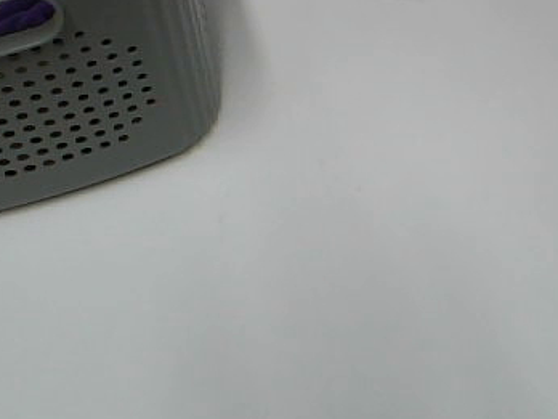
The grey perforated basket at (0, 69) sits 26.3 cm from the gripper's fingertips.
